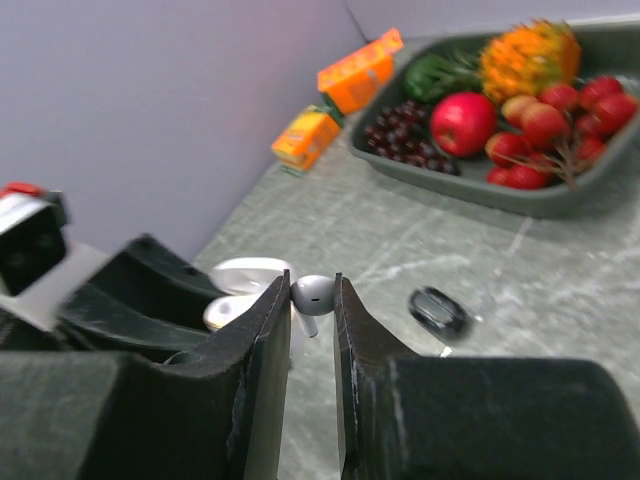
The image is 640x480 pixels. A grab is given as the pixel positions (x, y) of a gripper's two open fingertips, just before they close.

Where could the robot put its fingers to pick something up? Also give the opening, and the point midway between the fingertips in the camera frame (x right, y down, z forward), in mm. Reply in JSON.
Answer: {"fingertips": [[422, 337], [455, 292]], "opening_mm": 60, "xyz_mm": [119, 82, 416]}

